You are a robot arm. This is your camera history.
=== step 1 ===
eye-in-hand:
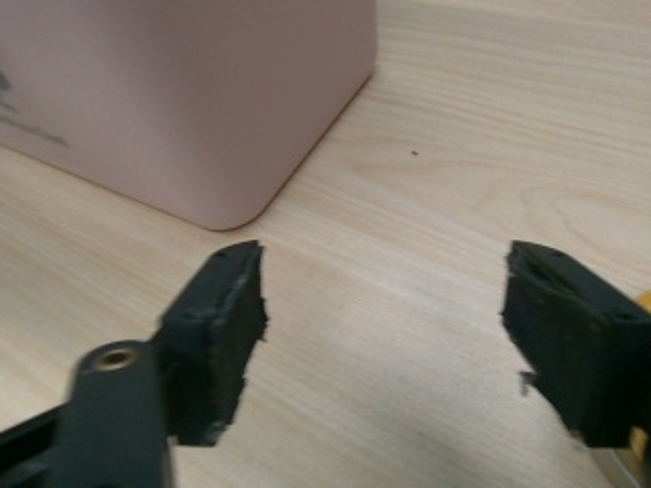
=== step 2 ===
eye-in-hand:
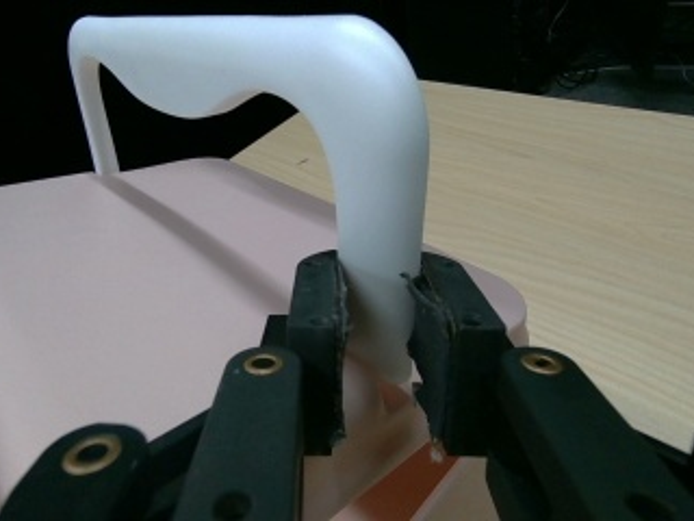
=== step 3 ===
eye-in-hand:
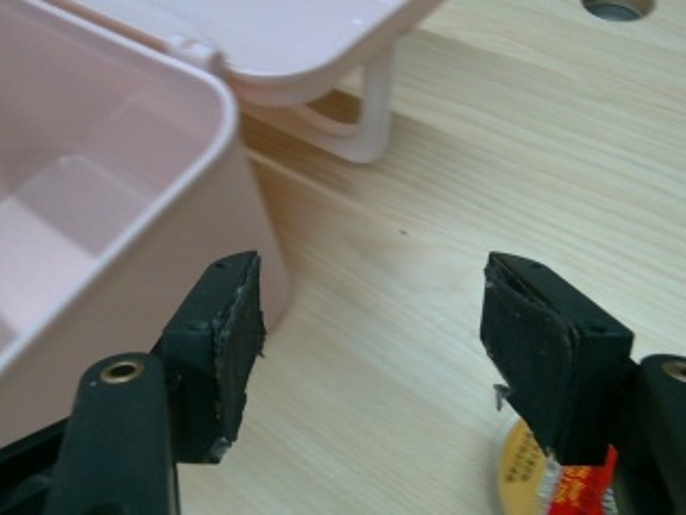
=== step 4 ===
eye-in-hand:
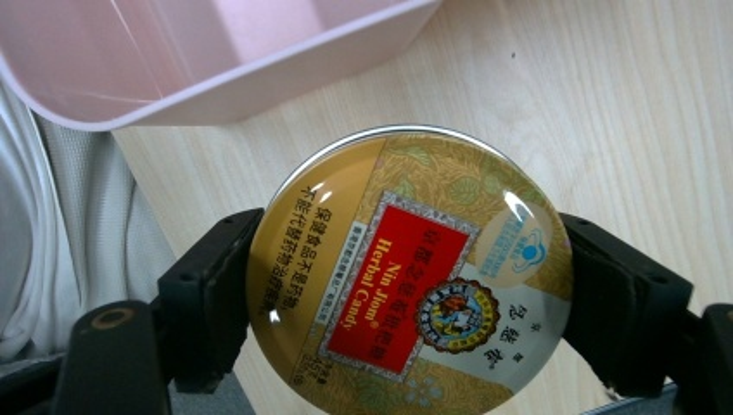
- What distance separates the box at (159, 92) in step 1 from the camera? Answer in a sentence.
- The box at (159, 92) in step 1 is at a depth of 0.139 meters.
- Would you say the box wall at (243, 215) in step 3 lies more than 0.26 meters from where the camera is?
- No
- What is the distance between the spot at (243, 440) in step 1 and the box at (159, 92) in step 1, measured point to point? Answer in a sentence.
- Taking depth into account, the spot at (243, 440) in step 1 and the box at (159, 92) in step 1 are 0.113 meters apart.
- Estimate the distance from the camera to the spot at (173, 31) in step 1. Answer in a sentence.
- The spot at (173, 31) in step 1 is at a depth of 0.127 meters.
